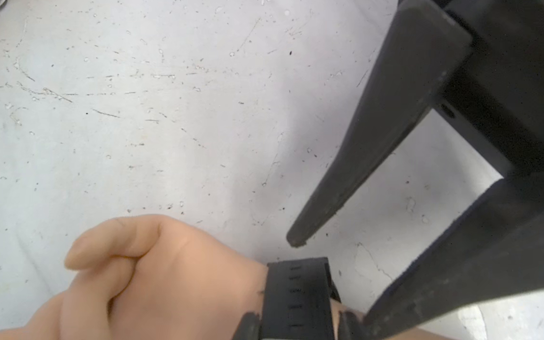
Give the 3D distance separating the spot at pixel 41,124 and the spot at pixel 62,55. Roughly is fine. Roughly 5 cm.
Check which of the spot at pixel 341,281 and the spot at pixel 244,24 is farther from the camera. The spot at pixel 244,24.
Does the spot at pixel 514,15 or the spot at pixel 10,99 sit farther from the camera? The spot at pixel 10,99.
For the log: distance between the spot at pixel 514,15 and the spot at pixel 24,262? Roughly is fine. Roughly 25 cm.
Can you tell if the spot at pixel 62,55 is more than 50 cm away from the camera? Nope.
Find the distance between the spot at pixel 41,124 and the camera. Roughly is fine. Roughly 23 cm.
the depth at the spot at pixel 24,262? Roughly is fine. Roughly 20 cm.
